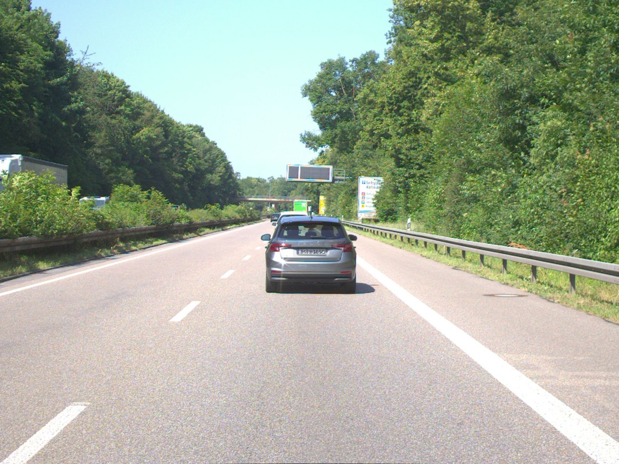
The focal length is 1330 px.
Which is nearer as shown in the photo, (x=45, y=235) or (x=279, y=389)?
(x=279, y=389)

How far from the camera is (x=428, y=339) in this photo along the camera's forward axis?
15833 millimetres

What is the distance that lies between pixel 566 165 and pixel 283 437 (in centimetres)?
2971

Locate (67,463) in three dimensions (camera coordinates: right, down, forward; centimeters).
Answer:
(-144, 137, 790)

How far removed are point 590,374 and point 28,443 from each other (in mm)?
5892

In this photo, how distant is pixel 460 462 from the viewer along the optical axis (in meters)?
8.02

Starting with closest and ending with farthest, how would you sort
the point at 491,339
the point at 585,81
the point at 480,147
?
the point at 491,339 < the point at 585,81 < the point at 480,147

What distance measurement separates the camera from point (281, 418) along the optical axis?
967 centimetres

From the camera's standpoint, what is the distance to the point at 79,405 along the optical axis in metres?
10.4

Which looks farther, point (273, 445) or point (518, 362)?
point (518, 362)

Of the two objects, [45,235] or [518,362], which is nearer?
[518,362]

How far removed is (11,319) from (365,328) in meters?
4.82

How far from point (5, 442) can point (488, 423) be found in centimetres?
339

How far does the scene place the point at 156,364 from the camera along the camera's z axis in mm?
13052

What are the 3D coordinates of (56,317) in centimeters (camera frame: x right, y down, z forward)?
(-351, 118, 1840)

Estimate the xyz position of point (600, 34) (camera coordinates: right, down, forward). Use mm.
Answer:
(8819, -5940, 40119)

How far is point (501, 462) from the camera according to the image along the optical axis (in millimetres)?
7995

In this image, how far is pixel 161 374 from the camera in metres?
12.2

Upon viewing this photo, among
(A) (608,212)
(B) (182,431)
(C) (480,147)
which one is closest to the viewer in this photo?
(B) (182,431)

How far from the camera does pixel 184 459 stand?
809 centimetres

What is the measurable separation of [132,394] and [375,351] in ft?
14.1

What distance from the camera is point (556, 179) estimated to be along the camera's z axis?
37537mm

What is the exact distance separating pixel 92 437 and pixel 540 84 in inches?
1350
